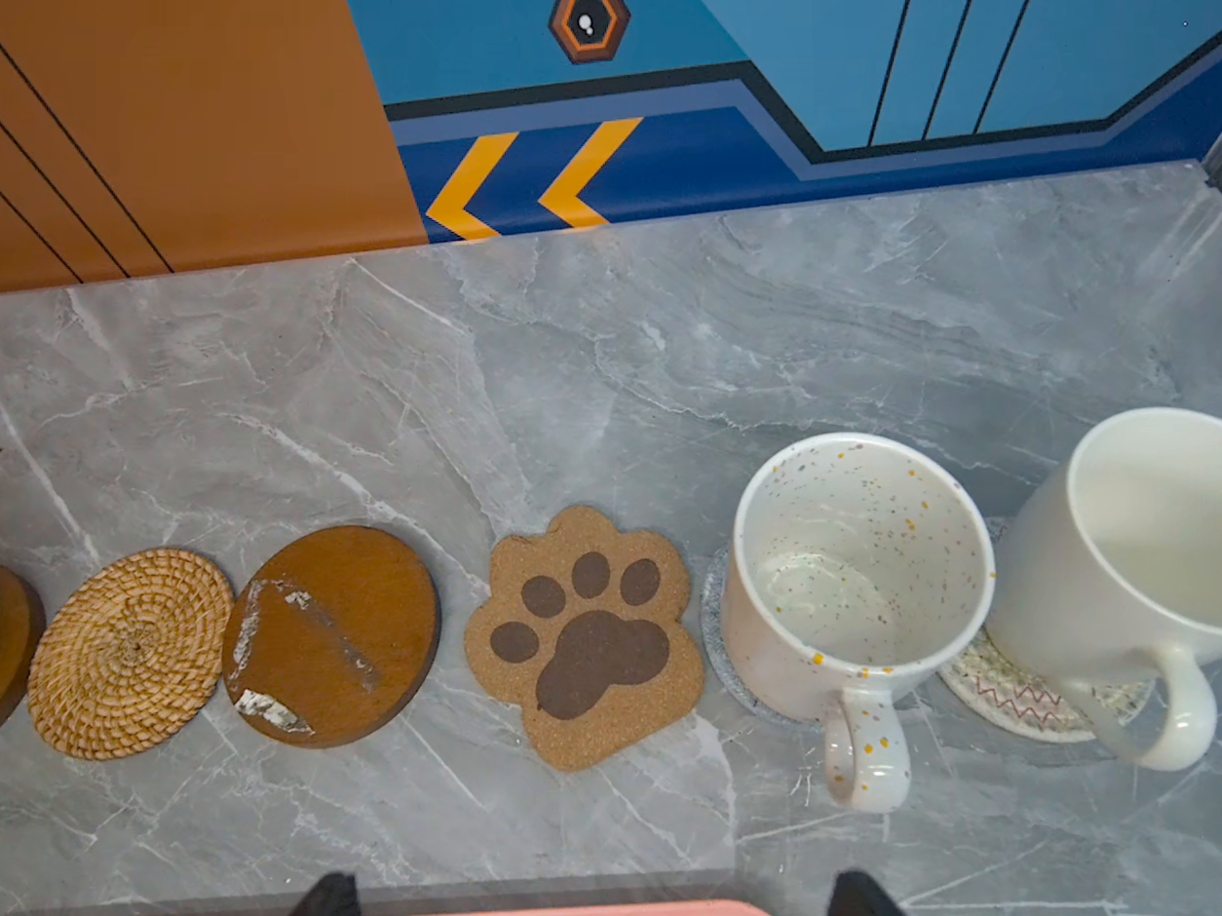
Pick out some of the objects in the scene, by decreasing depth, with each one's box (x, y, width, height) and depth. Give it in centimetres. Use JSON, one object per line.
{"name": "woven straw coaster", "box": [28, 549, 204, 211], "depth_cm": 34.3}
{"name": "round brown wooden coaster", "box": [223, 526, 217, 221], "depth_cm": 33.2}
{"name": "paw-shaped cork coaster", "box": [465, 507, 239, 265], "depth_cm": 32.9}
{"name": "white mug", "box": [722, 434, 273, 379], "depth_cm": 31.9}
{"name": "white patterned coaster", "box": [937, 629, 217, 115], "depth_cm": 29.9}

